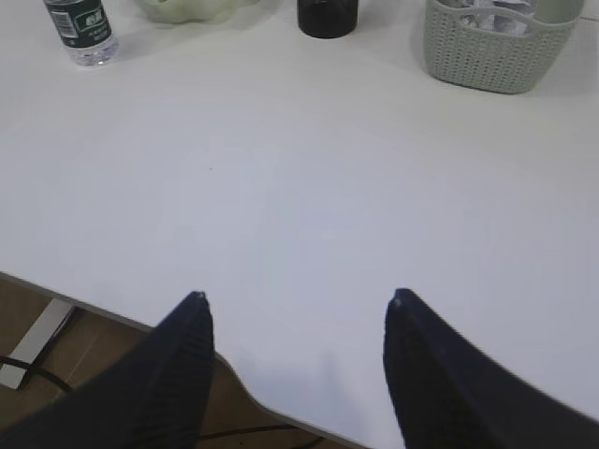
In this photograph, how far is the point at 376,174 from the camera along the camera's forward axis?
443mm

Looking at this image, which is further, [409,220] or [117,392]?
[409,220]

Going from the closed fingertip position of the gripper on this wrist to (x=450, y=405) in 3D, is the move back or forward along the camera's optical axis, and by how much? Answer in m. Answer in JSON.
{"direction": "back", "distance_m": 0.045}

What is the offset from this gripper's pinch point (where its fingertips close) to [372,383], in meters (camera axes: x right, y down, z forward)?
(0.050, 0.098, 0.198)

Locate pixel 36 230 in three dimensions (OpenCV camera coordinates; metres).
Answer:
(-0.237, 0.022, 0.416)

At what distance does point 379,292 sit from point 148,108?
0.332 metres

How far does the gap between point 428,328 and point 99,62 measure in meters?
0.590

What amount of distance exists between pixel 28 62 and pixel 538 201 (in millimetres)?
613

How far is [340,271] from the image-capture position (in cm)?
37.6

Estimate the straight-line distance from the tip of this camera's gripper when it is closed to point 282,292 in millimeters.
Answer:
250

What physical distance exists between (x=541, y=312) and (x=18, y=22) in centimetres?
73.9

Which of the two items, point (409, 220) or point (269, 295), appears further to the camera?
point (409, 220)

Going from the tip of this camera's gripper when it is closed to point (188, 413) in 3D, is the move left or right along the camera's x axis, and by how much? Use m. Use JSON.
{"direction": "left", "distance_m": 0.022}

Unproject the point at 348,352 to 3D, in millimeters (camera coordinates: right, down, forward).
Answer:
(35, 106, 334)

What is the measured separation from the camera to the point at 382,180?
439 millimetres

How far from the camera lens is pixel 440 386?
0.081 m

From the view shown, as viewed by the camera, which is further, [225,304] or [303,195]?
[303,195]

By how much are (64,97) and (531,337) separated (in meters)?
0.534

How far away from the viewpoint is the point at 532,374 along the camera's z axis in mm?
320

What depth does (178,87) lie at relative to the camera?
544 mm

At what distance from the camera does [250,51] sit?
1.922ft

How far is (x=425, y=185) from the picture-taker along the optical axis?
43.2 centimetres

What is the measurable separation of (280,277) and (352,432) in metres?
0.127

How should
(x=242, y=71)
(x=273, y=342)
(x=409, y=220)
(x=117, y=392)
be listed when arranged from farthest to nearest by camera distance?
1. (x=242, y=71)
2. (x=409, y=220)
3. (x=273, y=342)
4. (x=117, y=392)

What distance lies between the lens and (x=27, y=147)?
19.16 inches

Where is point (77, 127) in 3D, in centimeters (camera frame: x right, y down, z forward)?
(-24.4, -8.6, 50.4)

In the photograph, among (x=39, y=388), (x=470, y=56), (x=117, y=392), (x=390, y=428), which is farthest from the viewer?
(x=39, y=388)
